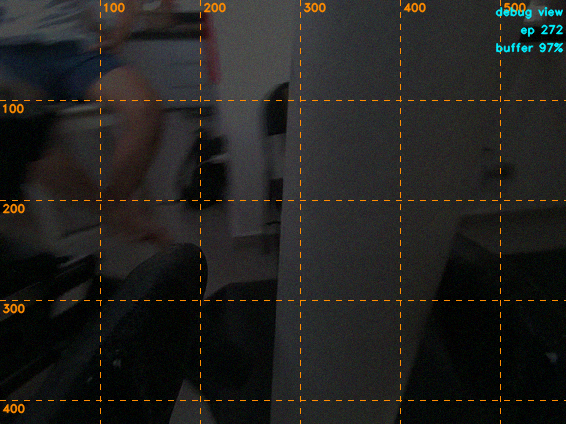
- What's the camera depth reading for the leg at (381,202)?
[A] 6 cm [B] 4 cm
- [A] 6 cm
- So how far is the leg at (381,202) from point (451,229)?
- 2 cm
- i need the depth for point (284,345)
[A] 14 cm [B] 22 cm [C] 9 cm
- [C] 9 cm
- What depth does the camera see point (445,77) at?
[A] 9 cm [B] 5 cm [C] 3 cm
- [B] 5 cm
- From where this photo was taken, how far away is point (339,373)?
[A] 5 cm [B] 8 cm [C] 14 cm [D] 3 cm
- [B] 8 cm
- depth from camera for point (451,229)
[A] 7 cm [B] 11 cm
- [A] 7 cm
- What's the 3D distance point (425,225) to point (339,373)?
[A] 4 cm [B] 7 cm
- [A] 4 cm
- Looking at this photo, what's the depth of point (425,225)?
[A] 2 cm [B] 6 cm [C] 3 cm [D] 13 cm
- [B] 6 cm
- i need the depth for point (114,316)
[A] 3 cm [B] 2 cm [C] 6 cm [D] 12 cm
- [C] 6 cm
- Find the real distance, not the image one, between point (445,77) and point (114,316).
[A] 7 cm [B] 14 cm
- [A] 7 cm
